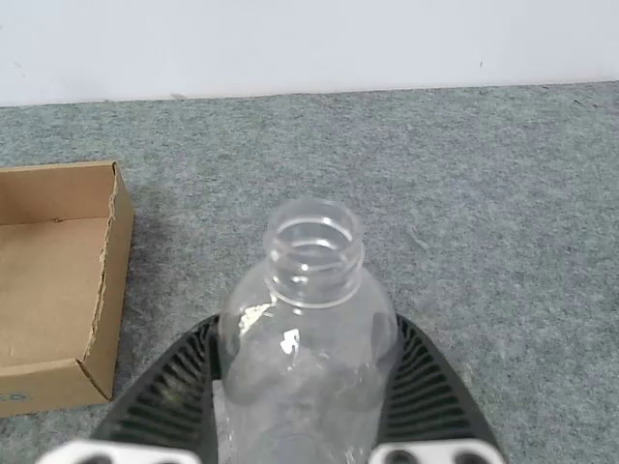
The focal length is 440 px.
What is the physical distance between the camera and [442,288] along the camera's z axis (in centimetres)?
28.9

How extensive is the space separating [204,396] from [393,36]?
1.243 ft

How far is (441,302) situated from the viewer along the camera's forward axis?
28.3 cm

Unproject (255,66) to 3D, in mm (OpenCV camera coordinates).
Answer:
(-46, -152, 403)

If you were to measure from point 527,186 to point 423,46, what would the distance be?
0.16 metres

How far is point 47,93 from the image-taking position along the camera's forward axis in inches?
15.84

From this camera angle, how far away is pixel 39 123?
0.39 meters

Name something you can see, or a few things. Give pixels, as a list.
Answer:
- bottle (311, 261)

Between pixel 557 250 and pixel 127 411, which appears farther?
pixel 557 250

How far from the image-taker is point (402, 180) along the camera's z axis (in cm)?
34.5

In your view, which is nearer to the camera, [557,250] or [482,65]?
[557,250]

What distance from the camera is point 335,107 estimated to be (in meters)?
0.40

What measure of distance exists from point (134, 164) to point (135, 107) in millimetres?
76

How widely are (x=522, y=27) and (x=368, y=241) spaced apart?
263 mm

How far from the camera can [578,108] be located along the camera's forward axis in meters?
0.40

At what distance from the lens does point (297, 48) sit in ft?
1.29

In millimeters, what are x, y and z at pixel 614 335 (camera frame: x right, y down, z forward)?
(189, 64, 268)

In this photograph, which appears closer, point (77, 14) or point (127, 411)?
point (127, 411)
